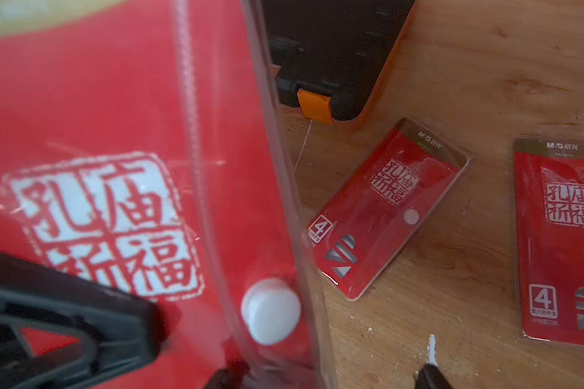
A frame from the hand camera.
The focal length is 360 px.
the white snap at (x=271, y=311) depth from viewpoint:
9 cm
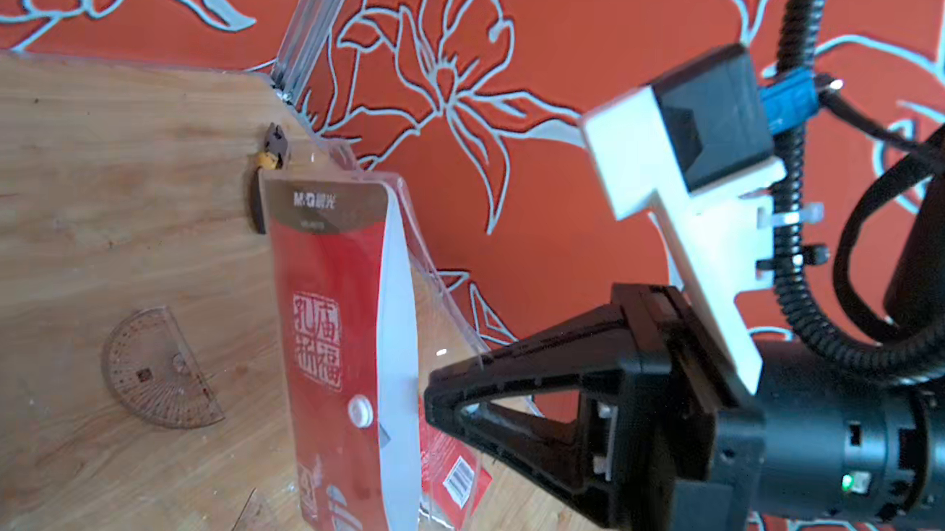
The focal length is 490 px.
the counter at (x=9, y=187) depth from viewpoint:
36 cm
